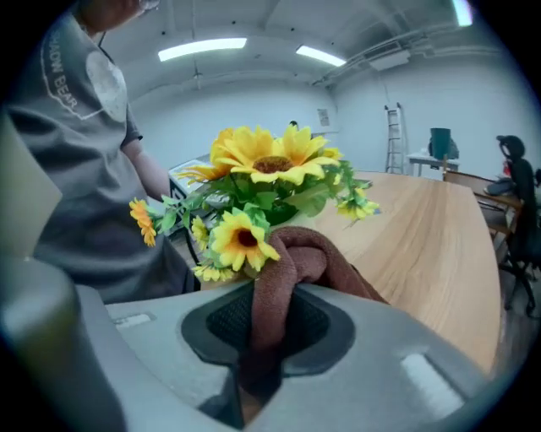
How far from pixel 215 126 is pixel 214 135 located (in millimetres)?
224

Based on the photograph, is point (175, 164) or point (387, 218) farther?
point (175, 164)

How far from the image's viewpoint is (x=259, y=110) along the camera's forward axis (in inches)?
101.64

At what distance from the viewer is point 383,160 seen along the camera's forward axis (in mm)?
2759

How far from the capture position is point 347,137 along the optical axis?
11.355ft

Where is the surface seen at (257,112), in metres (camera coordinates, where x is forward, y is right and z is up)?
(2.582, -0.376, 2.567)

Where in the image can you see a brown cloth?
[296, 254]

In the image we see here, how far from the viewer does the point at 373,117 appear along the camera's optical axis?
96.09 inches

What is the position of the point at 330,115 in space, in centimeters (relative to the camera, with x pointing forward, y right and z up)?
(329.2, 190.1, 336.0)

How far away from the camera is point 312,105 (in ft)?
9.786

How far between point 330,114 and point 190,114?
406.3 centimetres

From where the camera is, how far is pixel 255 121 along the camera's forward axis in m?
2.656

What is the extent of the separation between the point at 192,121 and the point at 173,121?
0.430 metres

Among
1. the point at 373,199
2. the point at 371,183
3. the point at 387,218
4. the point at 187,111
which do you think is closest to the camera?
the point at 387,218

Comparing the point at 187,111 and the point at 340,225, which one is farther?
the point at 187,111

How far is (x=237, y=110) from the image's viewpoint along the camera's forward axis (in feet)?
7.913

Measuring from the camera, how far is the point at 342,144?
12.205 ft

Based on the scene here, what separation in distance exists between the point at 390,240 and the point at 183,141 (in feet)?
11.219
